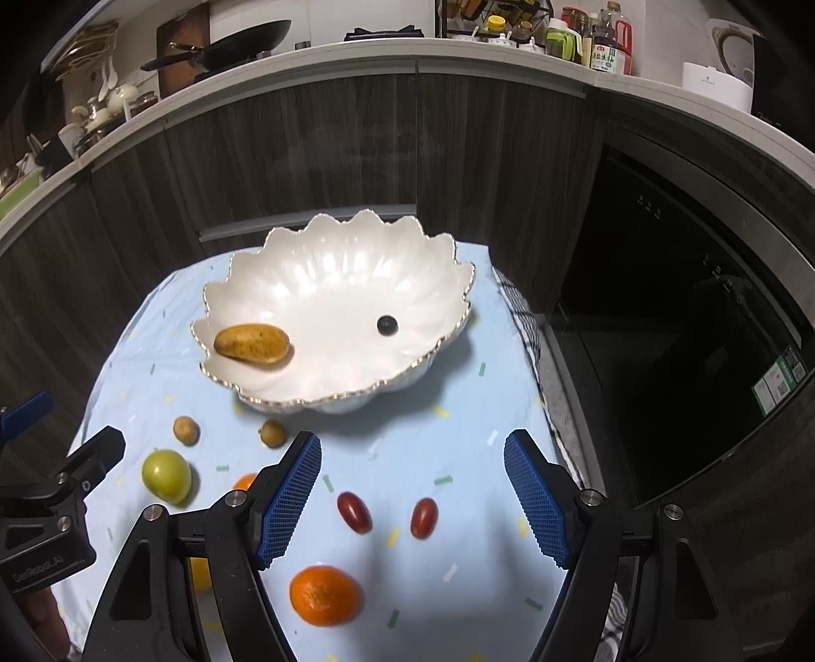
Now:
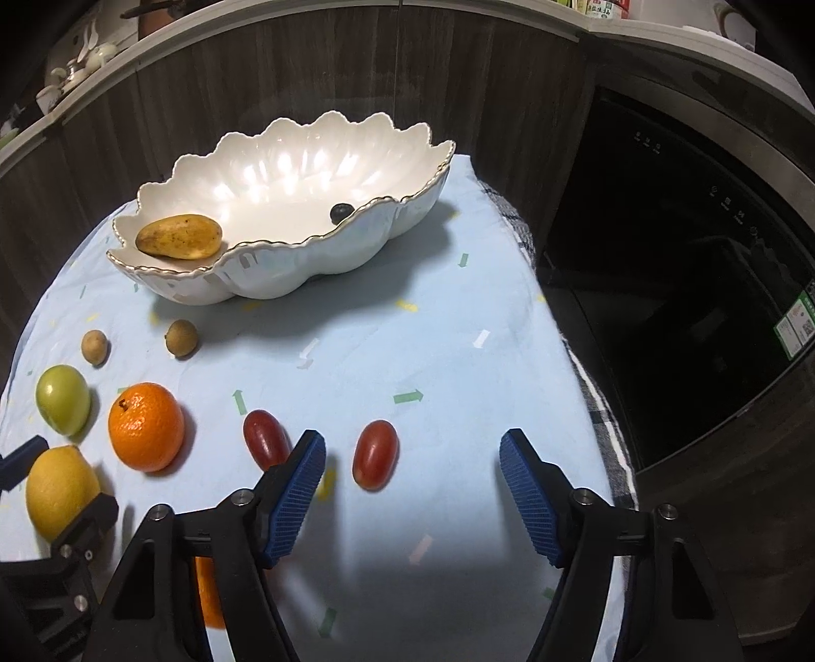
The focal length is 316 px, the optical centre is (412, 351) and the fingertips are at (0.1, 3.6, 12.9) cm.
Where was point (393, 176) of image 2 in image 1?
[424, 285]
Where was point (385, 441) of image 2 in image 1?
[430, 511]
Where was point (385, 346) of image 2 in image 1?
[428, 444]
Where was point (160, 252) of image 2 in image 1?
[238, 357]
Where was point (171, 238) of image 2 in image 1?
[249, 348]
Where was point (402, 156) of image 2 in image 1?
[431, 267]
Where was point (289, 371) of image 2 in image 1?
[362, 462]
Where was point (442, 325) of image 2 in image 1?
[467, 427]
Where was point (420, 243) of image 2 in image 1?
[450, 353]
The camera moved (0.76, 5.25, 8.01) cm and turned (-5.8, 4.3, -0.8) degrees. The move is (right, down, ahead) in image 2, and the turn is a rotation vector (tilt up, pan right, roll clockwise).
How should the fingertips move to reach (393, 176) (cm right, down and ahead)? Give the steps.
In image 1: (424, 285)
Lens distortion: too large to triangulate
Estimated depth: about 25.3 cm
Right of the camera: about -1.7 cm
Down from the camera: about -15.8 cm
From the fingertips = (right, down, depth) - fingertips = (-1.7, -15.8, 25.3) - (0.1, 3.6, 12.9) = (-1.8, -19.4, 12.4) cm
Between the fingers? no
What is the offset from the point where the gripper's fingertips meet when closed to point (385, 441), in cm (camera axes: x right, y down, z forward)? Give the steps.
In image 1: (430, 511)
Lens distortion: too large to triangulate
Estimated depth: about 12.7 cm
Right of the camera: about -1.1 cm
Down from the camera: about 3.8 cm
From the fingertips = (right, down, depth) - fingertips = (-1.1, 3.8, 12.7) - (0.1, 3.6, 12.9) = (-1.2, 0.2, -0.2) cm
Between the fingers? yes
